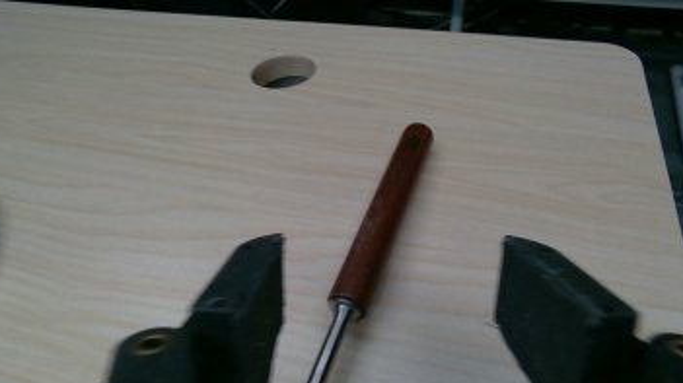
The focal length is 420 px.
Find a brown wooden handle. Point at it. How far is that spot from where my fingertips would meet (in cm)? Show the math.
Where the fingertips would meet: at (383, 257), depth ≈ 11.2 cm
Brown wooden handle: at (355, 286), depth ≈ 16.7 cm
Ahead = object depth − fingertip depth = 16.7 − 11.2 = 5.5 cm
Right of the fingertips ≈ -0.7 cm
Down from the fingertips ≈ 1.5 cm
Total distance = √(ahead² + right² + down²) = √(5.5² + (-0.7)² + 1.5²) = 5.7 cm
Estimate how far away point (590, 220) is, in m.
0.204
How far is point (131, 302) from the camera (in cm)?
19.3
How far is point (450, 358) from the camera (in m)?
0.165
